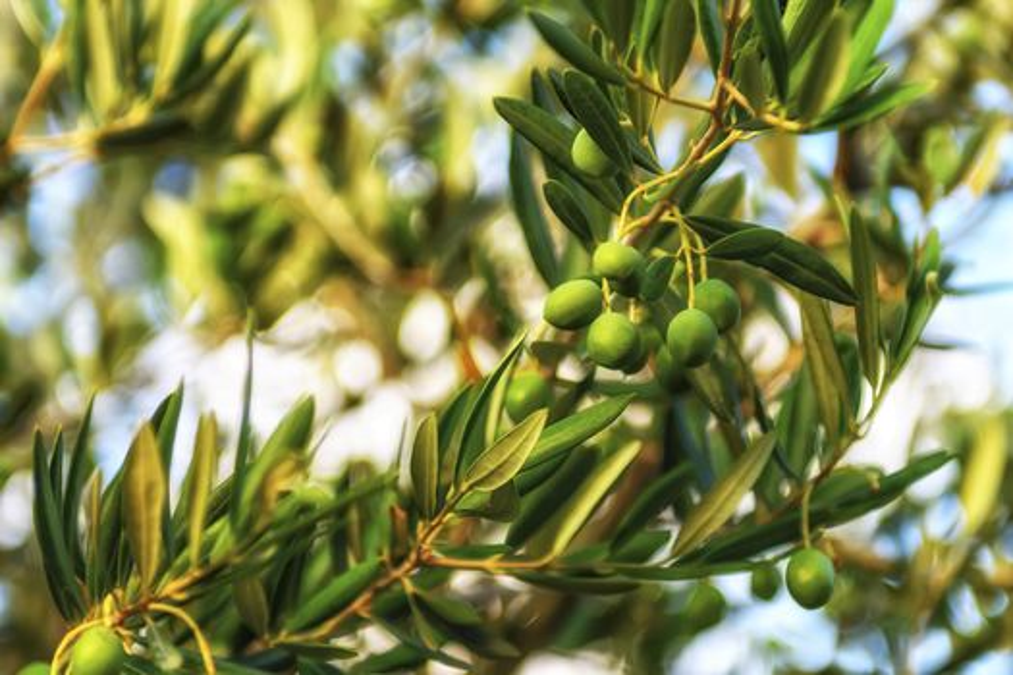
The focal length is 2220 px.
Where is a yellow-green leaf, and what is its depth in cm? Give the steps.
Location: (145, 504)
Opposite edges: (143, 427), (145, 589)
Size in pixels = sqrt((145 - 143)**2 + (589 - 427)**2) = 162 px
True size ~ 4.2 cm
Distance = focal length * true size / size in pixels = 2220 * 4.2 / 162 = 57.6 cm
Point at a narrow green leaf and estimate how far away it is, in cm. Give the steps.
Location: (819, 512)
Opposite edges: (687, 560), (952, 458)
Size in pixels = sqrt((952 - 687)**2 + (560 - 458)**2) = 284 px
True size ~ 8.4 cm
Distance = focal length * true size / size in pixels = 2220 * 8.4 / 284 = 65.7 cm
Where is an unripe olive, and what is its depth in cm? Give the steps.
Location: (809, 577)
Opposite edges: (805, 548), (815, 608)
Size in pixels = sqrt((815 - 805)**2 + (608 - 548)**2) = 61 px
True size ~ 1.7 cm
Distance = focal length * true size / size in pixels = 2220 * 1.7 / 61 = 61.9 cm
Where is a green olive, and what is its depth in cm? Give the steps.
Location: (574, 303)
Opposite edges: (545, 317), (601, 292)
Size in pixels = sqrt((601 - 545)**2 + (317 - 292)**2) = 61 px
True size ~ 1.7 cm
Distance = focal length * true size / size in pixels = 2220 * 1.7 / 61 = 61.9 cm
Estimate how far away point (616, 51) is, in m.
0.588
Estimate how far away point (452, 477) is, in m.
0.619
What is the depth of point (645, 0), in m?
0.590
